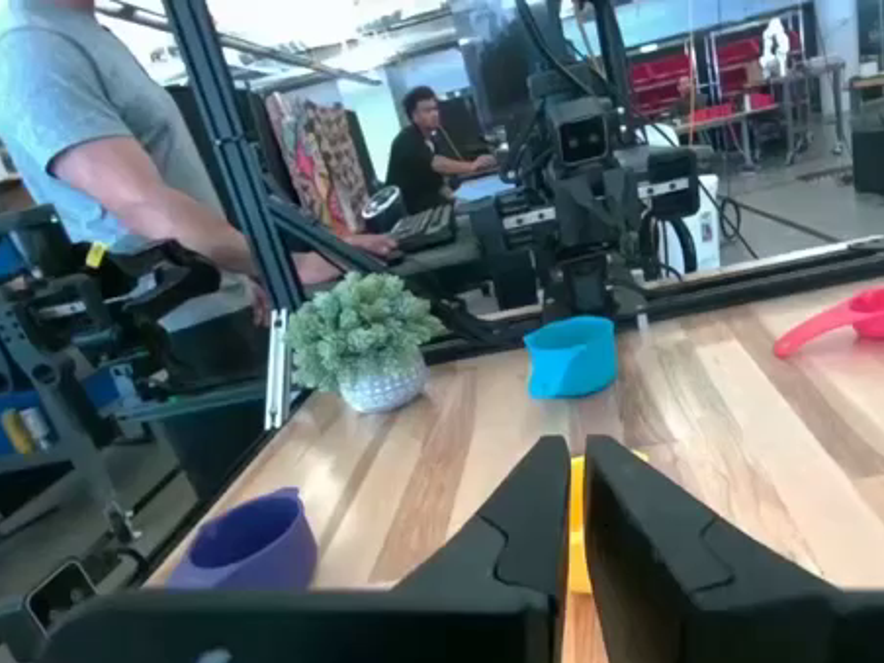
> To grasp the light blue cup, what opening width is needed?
approx. 3.1 in
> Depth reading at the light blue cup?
approx. 22.8 in
